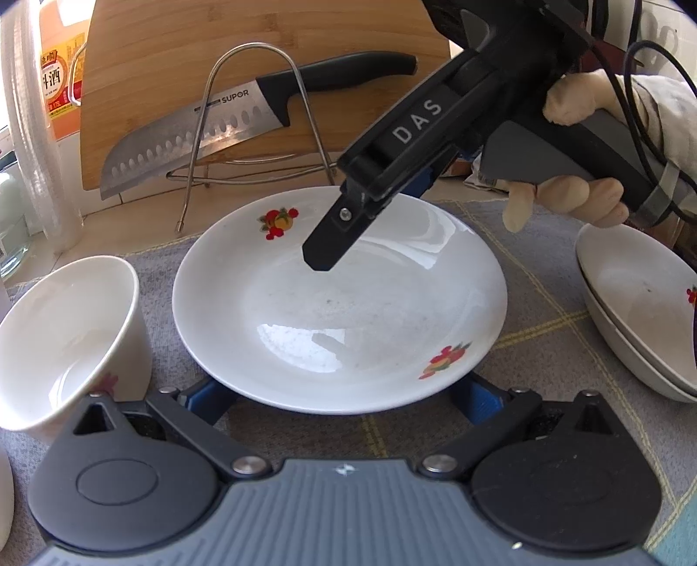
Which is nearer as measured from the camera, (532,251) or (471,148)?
(471,148)

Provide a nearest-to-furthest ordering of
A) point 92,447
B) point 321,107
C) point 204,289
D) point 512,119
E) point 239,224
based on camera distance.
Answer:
point 92,447, point 512,119, point 204,289, point 239,224, point 321,107

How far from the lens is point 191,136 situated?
221 mm

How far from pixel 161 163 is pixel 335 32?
0.610ft

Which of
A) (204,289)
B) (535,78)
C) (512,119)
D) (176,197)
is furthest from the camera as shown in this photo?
(176,197)

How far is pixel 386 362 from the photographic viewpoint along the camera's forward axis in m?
0.15

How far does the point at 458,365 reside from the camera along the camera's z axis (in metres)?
0.12

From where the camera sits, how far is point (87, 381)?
0.277ft

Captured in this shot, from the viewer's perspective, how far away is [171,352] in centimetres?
16.0

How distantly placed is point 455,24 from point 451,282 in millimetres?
161

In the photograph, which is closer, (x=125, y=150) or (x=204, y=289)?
(x=204, y=289)

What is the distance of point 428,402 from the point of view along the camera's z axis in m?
0.14

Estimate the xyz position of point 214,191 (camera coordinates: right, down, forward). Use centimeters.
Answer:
(-13.7, -10.5, 31.0)

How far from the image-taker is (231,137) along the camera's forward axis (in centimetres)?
23.0

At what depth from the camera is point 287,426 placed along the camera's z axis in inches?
5.25

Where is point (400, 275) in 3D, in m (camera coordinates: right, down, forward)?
(0.035, -0.010, 0.203)

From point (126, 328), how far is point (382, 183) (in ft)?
0.36

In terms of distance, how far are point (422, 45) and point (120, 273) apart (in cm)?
29.6

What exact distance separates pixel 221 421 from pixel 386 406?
0.08 meters

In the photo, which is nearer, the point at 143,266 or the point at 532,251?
the point at 143,266

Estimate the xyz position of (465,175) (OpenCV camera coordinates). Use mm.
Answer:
(137, -135, 339)

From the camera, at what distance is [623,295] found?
0.20 m

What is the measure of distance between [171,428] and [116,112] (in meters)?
0.28
